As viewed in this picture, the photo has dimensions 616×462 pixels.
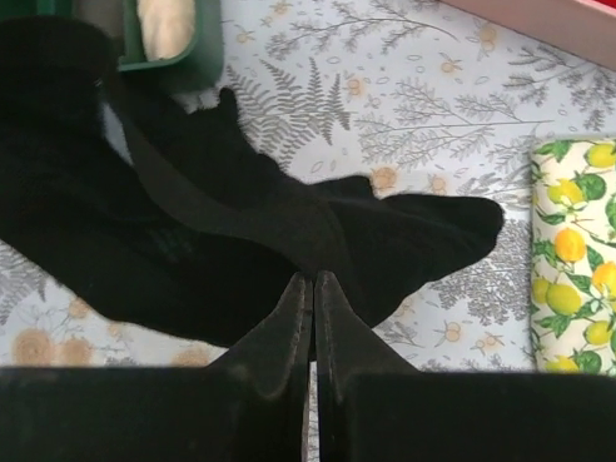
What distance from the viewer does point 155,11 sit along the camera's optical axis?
36.8cm

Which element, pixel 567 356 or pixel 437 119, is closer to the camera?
pixel 567 356

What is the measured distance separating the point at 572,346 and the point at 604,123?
176 millimetres

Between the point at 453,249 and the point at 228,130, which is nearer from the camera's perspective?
the point at 453,249

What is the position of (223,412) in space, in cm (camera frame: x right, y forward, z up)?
(-0.6, 3.4, -1.3)

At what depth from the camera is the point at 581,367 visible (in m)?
0.348

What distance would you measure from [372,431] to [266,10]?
440 millimetres

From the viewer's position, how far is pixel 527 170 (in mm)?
385

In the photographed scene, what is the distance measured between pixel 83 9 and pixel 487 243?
36.0 cm

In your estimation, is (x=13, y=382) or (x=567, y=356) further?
(x=567, y=356)

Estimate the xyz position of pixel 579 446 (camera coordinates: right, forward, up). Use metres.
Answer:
(0.017, 0.031, -0.014)

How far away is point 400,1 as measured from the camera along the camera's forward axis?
0.405 m

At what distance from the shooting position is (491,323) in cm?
38.5

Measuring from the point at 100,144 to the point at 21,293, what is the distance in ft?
0.859

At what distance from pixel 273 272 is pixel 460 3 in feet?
0.922

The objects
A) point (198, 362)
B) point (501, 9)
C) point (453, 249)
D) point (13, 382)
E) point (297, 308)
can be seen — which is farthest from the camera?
point (198, 362)

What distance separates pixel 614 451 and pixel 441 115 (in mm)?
392

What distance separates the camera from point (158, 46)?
36.4cm

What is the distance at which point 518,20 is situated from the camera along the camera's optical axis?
1.208 ft

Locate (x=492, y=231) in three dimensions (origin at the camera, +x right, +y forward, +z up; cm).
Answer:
(13.6, 35.9, 0.0)

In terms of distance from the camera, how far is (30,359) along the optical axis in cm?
43.7

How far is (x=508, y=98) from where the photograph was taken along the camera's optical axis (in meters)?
0.390

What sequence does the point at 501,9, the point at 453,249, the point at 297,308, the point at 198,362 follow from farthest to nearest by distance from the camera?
the point at 198,362
the point at 501,9
the point at 453,249
the point at 297,308
